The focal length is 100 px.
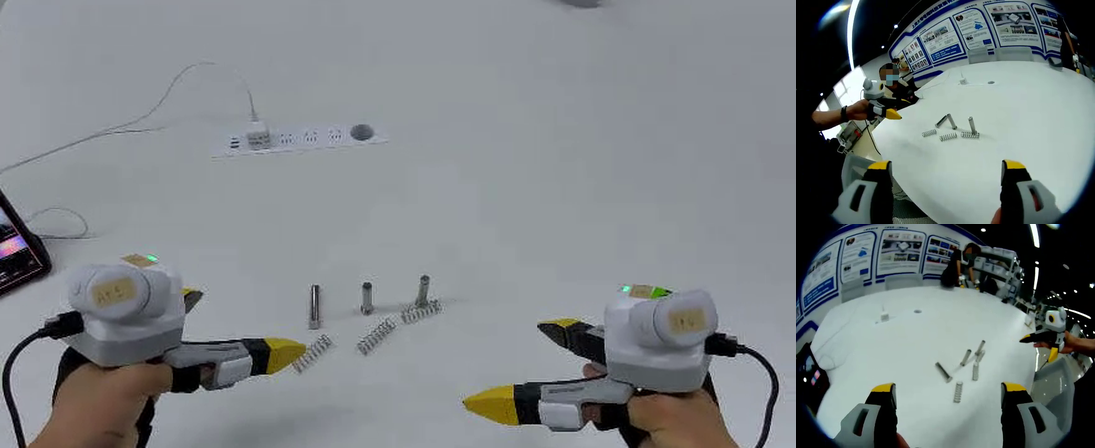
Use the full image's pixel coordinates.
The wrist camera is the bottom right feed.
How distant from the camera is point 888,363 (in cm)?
22.3

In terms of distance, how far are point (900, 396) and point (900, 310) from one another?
1.367 feet

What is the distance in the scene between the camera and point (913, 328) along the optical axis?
14.11 inches

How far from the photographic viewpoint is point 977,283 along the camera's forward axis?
150.8 cm

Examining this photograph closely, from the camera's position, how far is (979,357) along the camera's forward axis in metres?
0.295

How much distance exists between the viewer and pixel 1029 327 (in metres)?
0.703

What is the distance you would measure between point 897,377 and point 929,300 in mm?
549

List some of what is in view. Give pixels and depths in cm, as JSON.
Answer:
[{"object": "pins", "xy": [966, 357], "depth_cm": 24.8}]

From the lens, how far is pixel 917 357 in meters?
0.263

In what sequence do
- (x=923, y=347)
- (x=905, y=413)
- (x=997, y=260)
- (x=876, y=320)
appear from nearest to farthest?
1. (x=905, y=413)
2. (x=923, y=347)
3. (x=876, y=320)
4. (x=997, y=260)

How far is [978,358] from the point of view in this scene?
0.293 metres

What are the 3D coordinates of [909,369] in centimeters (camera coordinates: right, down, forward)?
(-9.4, 7.9, 22.7)

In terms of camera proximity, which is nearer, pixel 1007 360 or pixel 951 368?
pixel 951 368

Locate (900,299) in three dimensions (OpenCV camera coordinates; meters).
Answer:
(-0.312, -0.267, 0.583)

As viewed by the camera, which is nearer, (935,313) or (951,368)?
(951,368)

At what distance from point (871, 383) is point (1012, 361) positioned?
1.498 ft

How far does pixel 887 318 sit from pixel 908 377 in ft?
0.895

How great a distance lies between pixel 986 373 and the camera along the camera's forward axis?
258 mm
